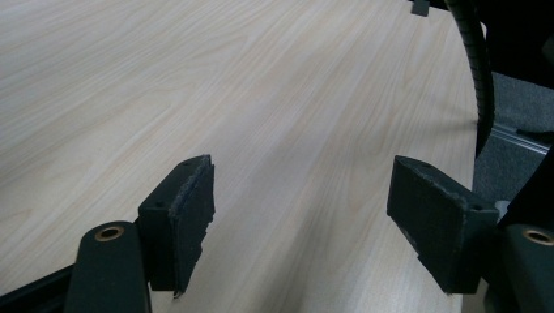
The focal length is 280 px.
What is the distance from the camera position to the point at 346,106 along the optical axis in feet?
0.79

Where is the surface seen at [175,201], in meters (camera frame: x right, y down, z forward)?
(-0.025, 0.012, 0.072)

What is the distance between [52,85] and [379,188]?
10.71 inches

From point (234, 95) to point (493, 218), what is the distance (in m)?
0.20

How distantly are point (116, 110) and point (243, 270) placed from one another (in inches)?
6.35

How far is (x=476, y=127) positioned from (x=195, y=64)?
252 millimetres

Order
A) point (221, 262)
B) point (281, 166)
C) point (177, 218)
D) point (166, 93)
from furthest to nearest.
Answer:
point (166, 93) > point (281, 166) > point (221, 262) > point (177, 218)

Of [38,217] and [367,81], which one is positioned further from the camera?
[367,81]

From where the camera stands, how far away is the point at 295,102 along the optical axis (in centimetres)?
23.9

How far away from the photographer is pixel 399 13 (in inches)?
14.15

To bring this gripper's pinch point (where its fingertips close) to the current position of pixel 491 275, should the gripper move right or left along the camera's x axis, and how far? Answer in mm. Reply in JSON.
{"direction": "right", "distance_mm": 41}

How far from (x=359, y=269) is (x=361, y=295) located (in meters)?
0.01

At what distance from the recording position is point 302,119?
0.23 m

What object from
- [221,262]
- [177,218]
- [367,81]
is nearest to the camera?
[177,218]

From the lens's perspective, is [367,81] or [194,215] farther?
[367,81]

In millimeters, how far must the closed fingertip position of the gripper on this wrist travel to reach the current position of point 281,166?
84

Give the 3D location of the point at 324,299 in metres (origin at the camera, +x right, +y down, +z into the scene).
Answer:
(0.025, 0.074, 0.144)

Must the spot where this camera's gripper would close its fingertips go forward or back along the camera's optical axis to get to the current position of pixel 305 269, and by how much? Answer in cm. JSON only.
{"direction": "forward", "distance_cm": 4.1}

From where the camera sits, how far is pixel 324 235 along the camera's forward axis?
166mm

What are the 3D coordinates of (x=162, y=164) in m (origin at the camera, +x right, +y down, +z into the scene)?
(-0.076, 0.006, 0.191)

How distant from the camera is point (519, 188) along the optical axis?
959 mm

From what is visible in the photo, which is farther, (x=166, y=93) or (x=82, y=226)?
(x=166, y=93)

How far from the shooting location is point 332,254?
0.16 m

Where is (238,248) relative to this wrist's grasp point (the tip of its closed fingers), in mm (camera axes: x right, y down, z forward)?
(-32, 45, 46)

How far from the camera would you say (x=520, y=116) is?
3.904 feet

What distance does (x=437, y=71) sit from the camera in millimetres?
283

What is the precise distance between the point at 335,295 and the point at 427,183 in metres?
0.09
